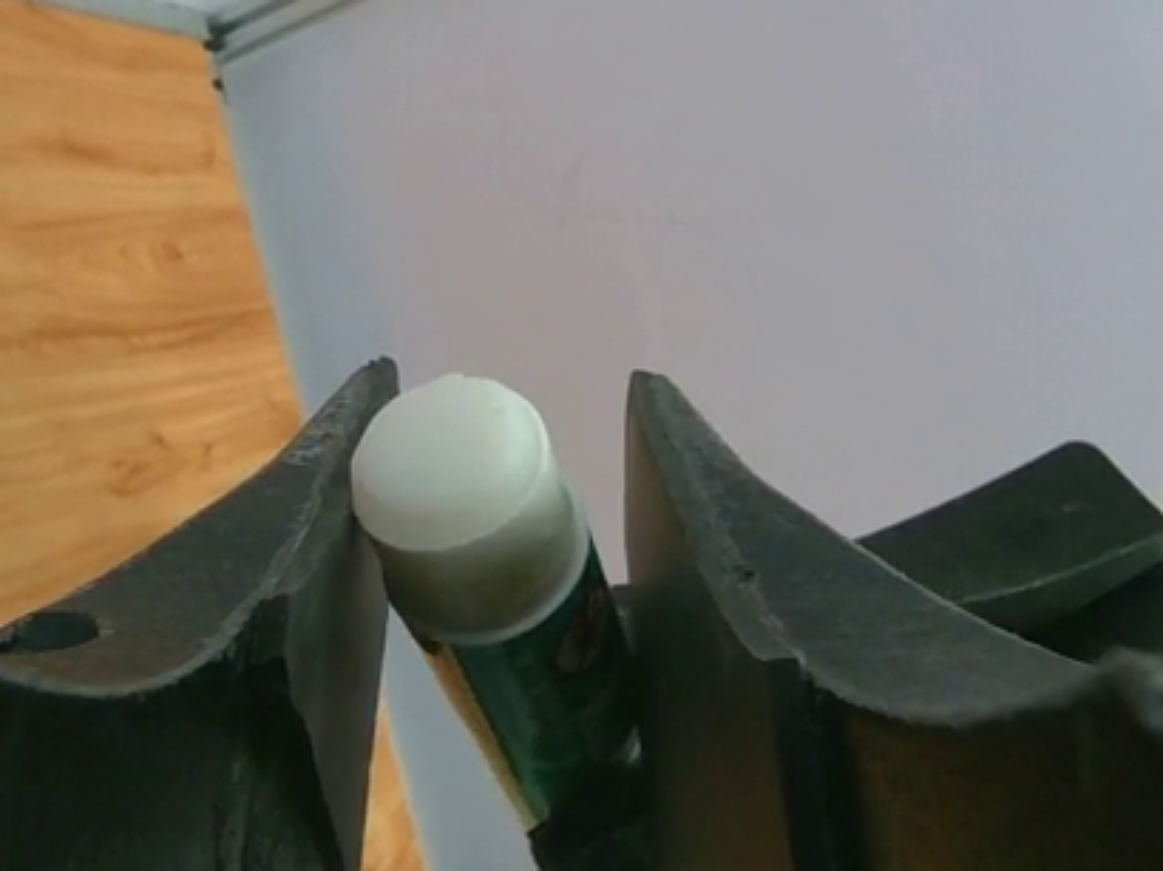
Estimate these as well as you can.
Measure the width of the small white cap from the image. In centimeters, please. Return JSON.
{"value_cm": 1.8}
